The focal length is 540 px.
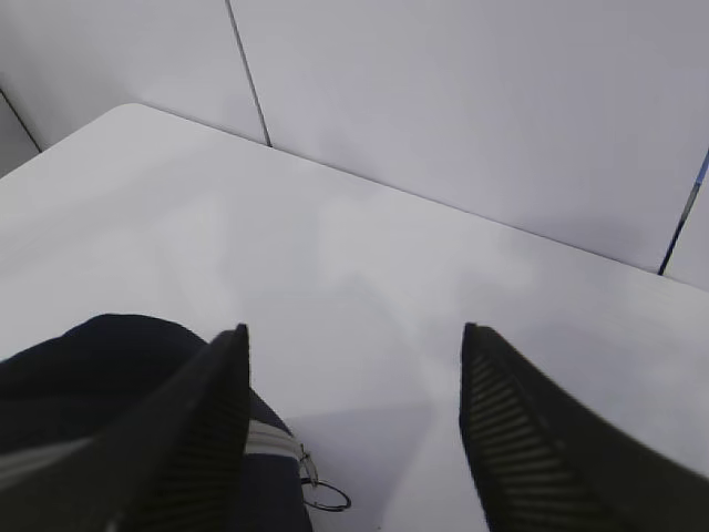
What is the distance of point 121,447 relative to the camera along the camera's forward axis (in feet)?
0.24

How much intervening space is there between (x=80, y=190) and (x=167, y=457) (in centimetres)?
62.0

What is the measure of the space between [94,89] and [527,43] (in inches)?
26.38

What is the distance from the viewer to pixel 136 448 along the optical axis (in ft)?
0.24

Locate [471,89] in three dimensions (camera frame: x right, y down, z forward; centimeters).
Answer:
(8.7, -11.8, 41.3)

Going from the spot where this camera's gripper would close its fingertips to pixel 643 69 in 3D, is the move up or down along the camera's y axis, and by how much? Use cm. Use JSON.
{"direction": "up", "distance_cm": 13.2}

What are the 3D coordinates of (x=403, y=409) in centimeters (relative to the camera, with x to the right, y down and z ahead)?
(3.2, 11.3, 37.4)

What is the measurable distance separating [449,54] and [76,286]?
1.261ft

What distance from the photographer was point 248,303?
463 mm

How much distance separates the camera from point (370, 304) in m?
0.44

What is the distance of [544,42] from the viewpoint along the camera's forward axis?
35.6 centimetres

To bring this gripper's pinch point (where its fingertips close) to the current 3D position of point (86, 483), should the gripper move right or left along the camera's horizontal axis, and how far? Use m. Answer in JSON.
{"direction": "left", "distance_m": 0.031}

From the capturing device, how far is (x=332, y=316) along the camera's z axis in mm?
439

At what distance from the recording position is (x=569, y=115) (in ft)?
1.25

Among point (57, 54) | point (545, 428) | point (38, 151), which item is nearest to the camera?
point (545, 428)

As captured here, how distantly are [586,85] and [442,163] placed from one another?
0.486 feet

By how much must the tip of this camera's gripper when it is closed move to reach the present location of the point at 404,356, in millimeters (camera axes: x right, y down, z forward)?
(37, 57, 283)

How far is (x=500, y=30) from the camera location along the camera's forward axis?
14.52 inches

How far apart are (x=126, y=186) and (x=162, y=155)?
0.06 m

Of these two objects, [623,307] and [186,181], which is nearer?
[623,307]

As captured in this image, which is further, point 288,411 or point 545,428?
point 288,411

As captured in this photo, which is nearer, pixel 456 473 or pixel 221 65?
pixel 456 473

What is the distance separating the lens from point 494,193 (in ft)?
1.53

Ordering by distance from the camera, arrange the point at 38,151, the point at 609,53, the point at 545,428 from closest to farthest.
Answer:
the point at 545,428
the point at 609,53
the point at 38,151

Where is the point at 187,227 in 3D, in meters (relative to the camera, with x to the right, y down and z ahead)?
(-0.169, -0.018, 0.543)

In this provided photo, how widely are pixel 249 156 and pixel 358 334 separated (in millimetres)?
283

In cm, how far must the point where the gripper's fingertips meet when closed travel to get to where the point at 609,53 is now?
30.2
